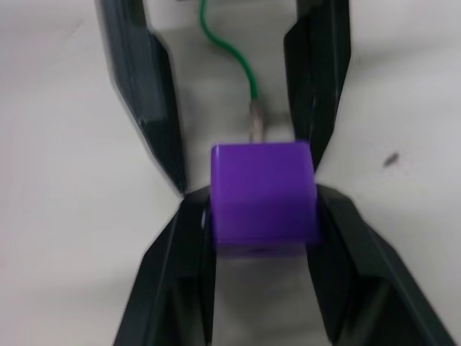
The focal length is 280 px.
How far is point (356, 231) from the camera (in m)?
0.063
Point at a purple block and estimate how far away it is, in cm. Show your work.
Location: (263, 185)
Endpoints: (211, 198), (315, 192)
Apparent size = √((315 - 211)² + (198 - 192)²) = 104 px
Real size ≈ 2.7 cm
Depth = focal length · real size / apparent size = 280 · 2.7 / 104 = 7.3 cm
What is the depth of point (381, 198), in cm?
10.0
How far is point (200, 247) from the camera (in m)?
0.062
